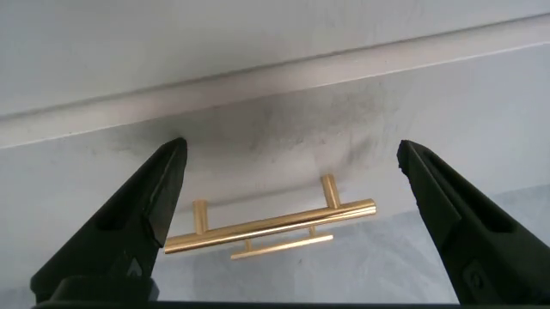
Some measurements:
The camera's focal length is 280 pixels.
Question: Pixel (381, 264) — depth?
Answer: approximately 58.2 centimeters

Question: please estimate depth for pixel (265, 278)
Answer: approximately 59.9 centimeters

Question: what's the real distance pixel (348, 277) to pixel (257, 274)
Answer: approximately 19.3 centimeters

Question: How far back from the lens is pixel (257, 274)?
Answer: approximately 60.5 centimeters

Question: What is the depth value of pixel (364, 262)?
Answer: approximately 58.7 centimeters

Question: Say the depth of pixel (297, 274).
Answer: approximately 59.3 centimeters

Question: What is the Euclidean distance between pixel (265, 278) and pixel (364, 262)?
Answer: approximately 21.3 centimeters

